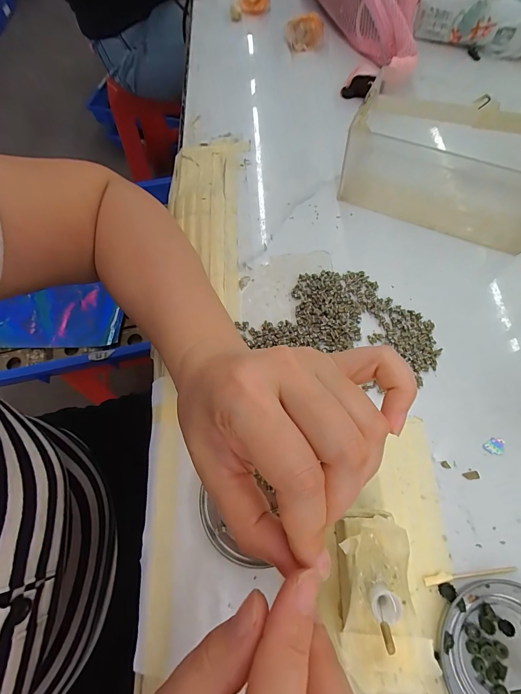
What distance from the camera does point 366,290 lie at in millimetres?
285

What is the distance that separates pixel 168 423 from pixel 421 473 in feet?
0.62

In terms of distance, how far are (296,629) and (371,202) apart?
33.8 centimetres

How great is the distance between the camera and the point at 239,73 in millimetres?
444

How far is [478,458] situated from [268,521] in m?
0.18

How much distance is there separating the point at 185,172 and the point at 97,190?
117mm

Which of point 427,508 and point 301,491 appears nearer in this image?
point 301,491

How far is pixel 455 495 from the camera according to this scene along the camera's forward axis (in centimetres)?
22.2

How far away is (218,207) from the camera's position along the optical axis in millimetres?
329

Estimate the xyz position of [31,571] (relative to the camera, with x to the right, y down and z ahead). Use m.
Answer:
(-0.138, 0.137, 0.200)

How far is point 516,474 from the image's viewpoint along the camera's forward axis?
22.4cm

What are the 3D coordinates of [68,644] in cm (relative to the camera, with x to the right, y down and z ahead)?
(-15.5, 24.1, 26.5)

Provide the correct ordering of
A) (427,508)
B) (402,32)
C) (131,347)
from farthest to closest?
(131,347) → (402,32) → (427,508)

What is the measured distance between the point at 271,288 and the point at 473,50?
0.42 metres

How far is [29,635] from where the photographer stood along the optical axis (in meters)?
0.19

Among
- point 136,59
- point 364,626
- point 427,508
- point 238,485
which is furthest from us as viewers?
point 136,59

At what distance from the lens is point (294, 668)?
0.10m

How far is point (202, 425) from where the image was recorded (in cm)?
14.6

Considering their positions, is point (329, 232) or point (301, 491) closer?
point (301, 491)

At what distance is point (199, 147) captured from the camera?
1.208 feet

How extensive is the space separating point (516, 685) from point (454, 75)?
1.882 feet

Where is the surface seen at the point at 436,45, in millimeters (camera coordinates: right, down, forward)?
(225, -383, 422)

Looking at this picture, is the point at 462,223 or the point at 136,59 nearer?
the point at 462,223
